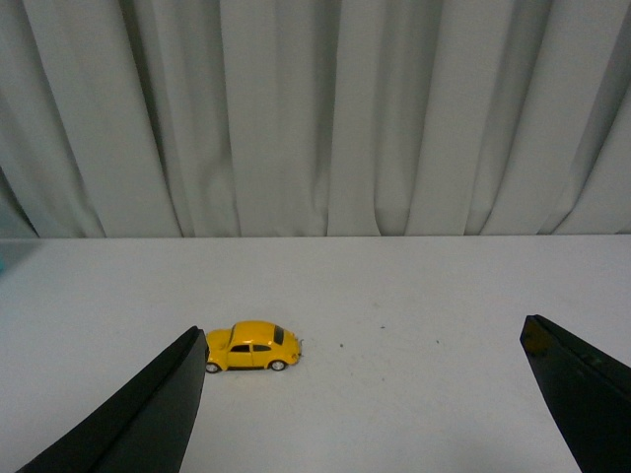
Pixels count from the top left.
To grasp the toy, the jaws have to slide left.
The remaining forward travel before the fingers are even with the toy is 0.201 m.
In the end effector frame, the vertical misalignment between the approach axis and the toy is 0.208 m down.
